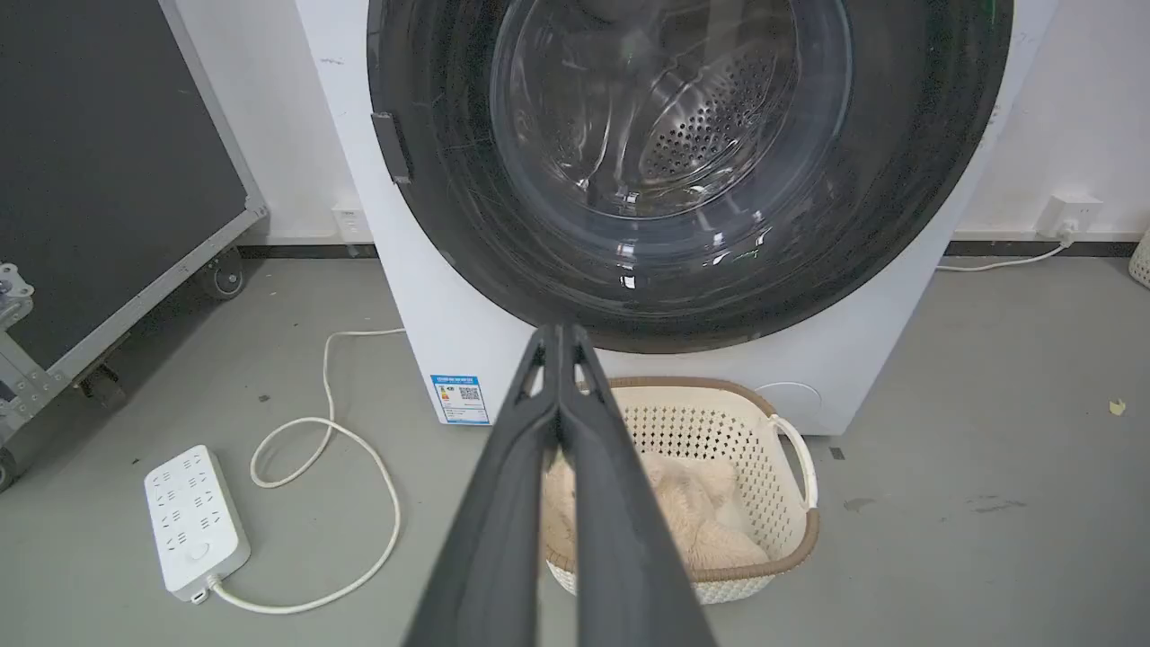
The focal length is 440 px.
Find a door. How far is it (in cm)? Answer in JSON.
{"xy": [449, 234], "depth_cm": 43.6}
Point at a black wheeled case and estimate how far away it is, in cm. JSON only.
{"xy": [109, 179], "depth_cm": 74.9}
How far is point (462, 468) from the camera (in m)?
0.663
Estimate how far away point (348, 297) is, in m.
1.051
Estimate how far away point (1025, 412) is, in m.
0.678
